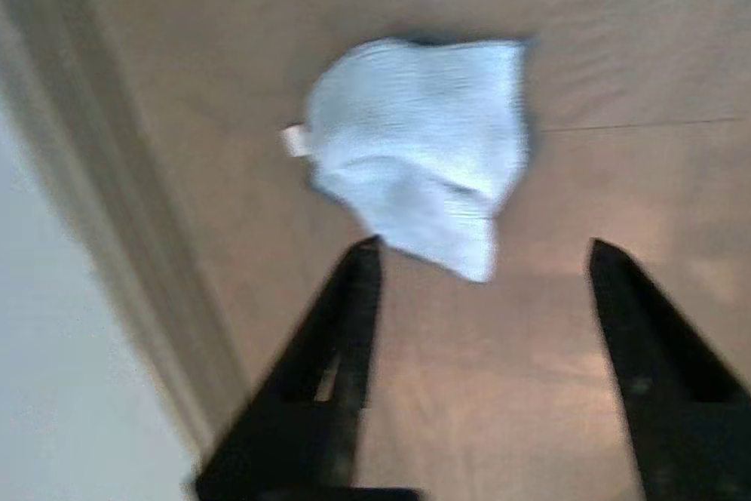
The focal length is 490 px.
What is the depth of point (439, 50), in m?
0.244
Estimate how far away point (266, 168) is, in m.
0.320
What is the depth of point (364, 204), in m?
0.289
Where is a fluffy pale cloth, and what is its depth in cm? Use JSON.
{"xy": [415, 119], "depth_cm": 23.2}
